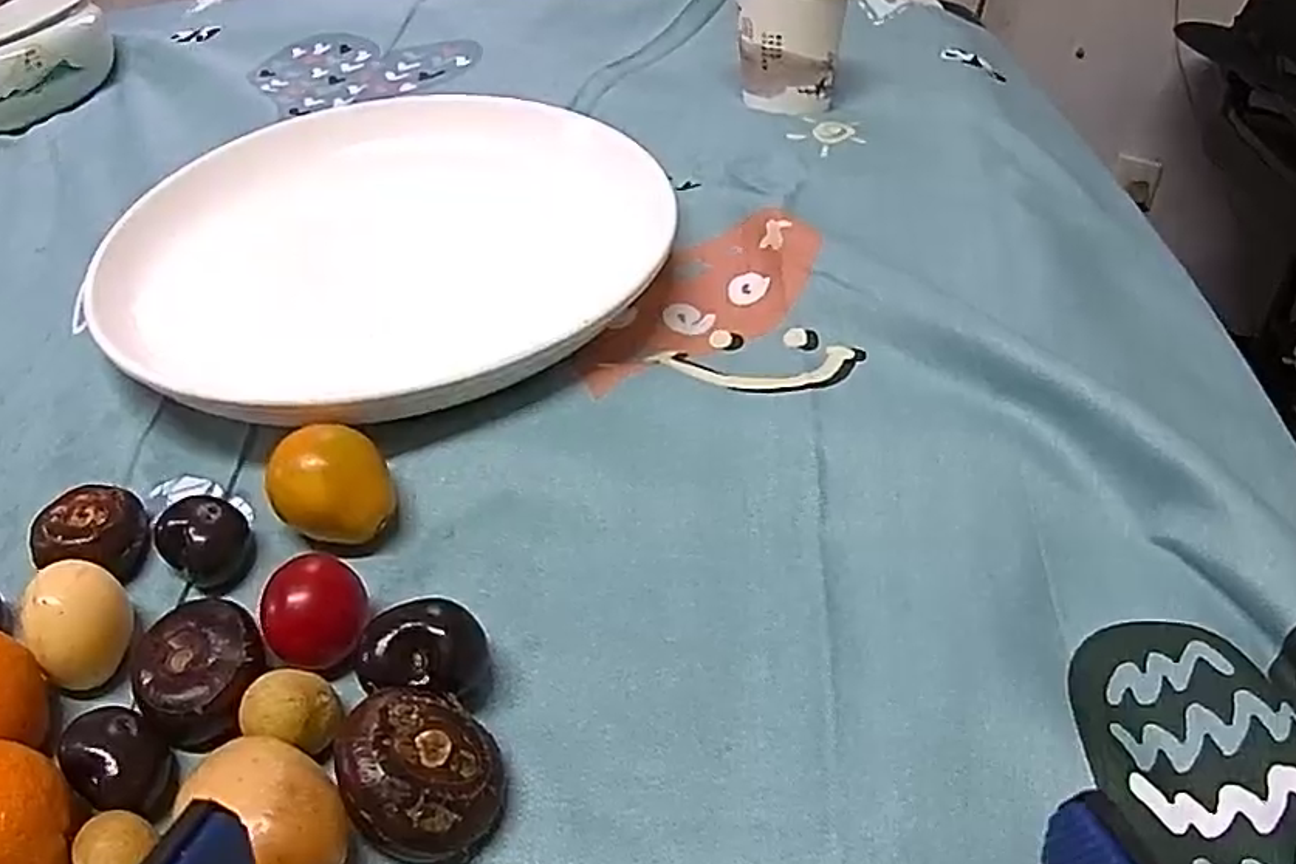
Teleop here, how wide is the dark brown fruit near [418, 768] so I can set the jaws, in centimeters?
roughly 4.4 centimeters

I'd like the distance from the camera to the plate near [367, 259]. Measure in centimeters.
Somewhere near 39.8 centimeters.

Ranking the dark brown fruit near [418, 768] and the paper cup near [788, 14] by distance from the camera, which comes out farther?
The paper cup lies farther out.

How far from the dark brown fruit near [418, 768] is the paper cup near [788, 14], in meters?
roughly 0.448 meters

